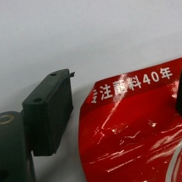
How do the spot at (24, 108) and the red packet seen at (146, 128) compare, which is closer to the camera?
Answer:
The nearer one is the spot at (24, 108).
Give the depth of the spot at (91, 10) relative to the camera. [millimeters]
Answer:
139 mm, roughly.
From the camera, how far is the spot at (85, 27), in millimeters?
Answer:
About 132 mm from the camera.
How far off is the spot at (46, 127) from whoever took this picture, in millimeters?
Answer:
72 mm from the camera.
